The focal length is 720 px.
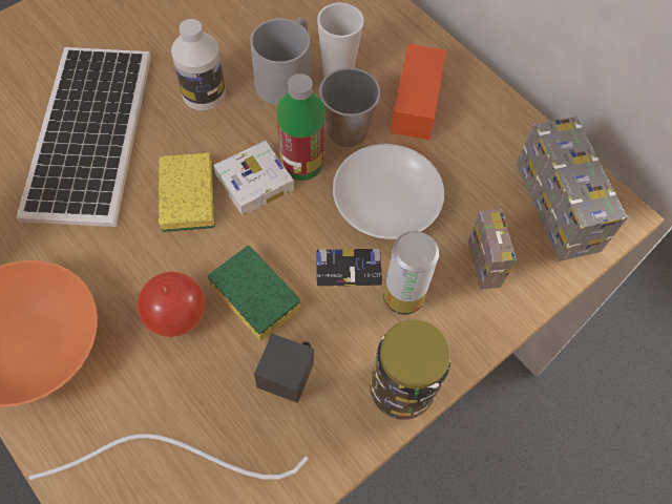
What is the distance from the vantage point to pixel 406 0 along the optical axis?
3.880 ft

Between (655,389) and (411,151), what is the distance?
1053 mm

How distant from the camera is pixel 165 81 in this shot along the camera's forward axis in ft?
3.58

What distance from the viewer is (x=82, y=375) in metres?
0.88

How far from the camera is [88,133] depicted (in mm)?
1021

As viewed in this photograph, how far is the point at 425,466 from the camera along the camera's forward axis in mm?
1599

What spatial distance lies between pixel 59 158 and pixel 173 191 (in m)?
0.17

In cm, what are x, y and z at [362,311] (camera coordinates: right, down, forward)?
(3.5, 7.6, 92.7)

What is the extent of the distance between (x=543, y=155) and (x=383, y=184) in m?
0.22

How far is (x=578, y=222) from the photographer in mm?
890

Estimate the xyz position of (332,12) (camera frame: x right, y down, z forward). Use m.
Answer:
(-0.005, -0.343, 1.029)

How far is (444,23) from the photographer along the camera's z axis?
1.21 meters

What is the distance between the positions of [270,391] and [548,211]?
0.44 metres

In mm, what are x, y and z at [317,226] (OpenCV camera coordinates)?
(-25, -35, 982)

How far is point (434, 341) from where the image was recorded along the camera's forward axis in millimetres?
768

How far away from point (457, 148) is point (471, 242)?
6.53 inches

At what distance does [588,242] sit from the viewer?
932 mm

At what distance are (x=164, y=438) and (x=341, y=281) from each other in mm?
292

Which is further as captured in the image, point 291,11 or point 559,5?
point 291,11
